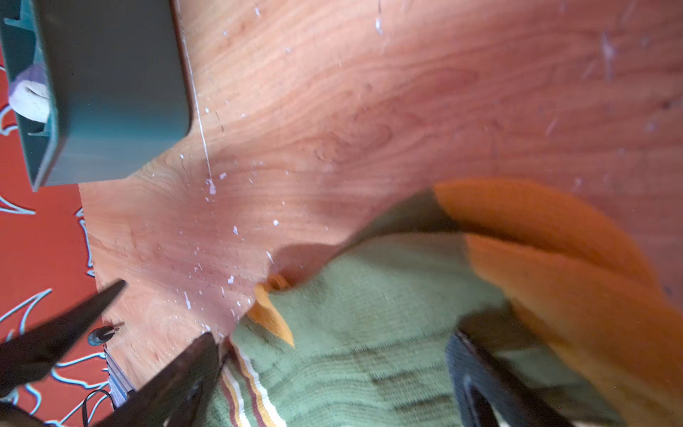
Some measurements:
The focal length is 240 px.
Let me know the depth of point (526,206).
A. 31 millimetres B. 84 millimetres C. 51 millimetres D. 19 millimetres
B. 84 millimetres
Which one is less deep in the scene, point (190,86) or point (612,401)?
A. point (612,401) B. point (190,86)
A. point (612,401)
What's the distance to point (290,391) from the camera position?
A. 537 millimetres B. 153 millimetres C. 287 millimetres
B. 153 millimetres
